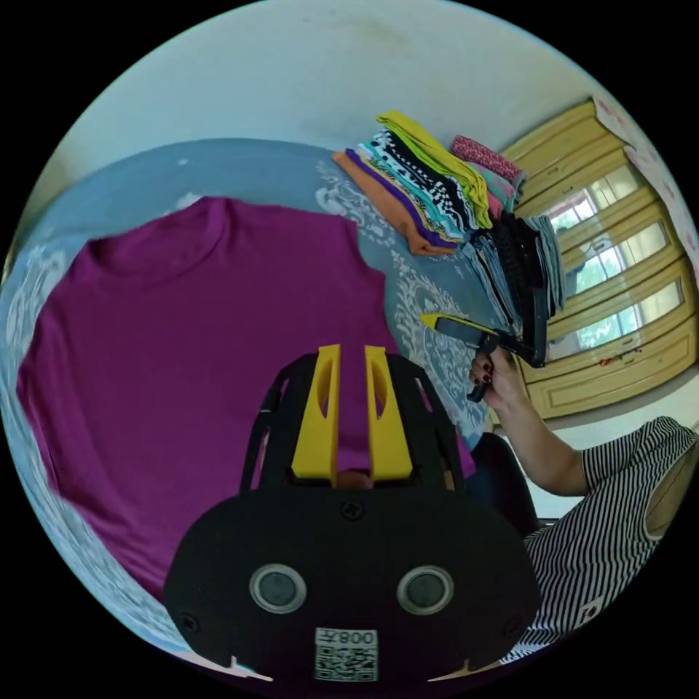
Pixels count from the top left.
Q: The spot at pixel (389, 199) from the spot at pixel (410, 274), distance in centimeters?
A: 29.0 cm
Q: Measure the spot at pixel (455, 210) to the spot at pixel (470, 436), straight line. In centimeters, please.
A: 71.3 cm
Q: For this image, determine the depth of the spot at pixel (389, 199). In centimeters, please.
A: 58.0 cm
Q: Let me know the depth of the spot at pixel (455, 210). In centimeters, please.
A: 50.3 cm
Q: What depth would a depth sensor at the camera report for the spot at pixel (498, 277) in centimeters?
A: 86.2 cm
